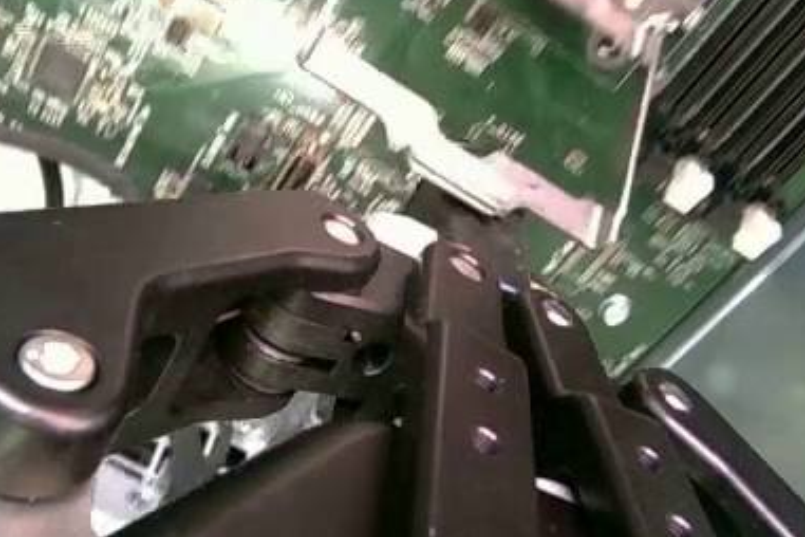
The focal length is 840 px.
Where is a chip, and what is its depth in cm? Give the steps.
Location: (60, 72)
Opposite edges: (37, 60), (84, 83)
Span in the image = sqrt((84 - 37)^2 + (83 - 60)^2) = 52 px
Actual span: about 1.2 cm
Distance = focal length * actual span / span in the image = 840 * 1.2 / 52 = 19.4 cm
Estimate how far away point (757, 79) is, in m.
0.182
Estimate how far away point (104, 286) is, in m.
0.082
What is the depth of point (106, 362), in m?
0.073
